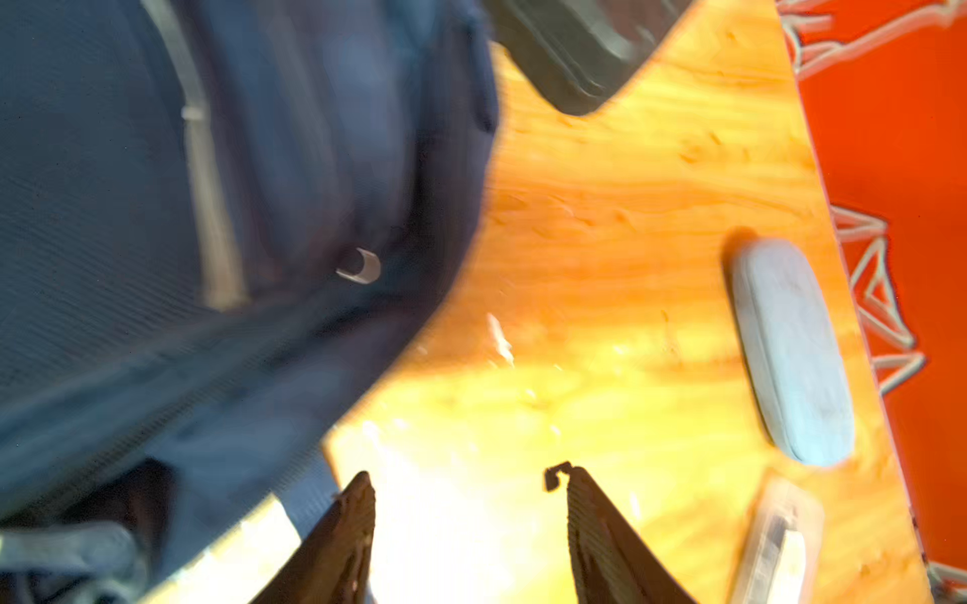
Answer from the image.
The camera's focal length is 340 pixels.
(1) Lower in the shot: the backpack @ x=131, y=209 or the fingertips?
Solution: the fingertips
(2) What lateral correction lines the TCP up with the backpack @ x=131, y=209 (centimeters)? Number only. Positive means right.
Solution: -10.5
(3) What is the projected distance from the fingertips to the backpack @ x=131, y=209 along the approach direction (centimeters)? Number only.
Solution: 4.4
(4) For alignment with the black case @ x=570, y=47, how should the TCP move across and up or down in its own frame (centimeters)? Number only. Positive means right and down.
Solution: 6.4, -12.0
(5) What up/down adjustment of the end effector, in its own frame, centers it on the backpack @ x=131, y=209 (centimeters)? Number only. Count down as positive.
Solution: -6.1
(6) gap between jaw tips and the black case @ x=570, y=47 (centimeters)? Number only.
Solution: 23.0
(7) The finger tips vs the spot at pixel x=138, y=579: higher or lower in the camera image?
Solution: higher
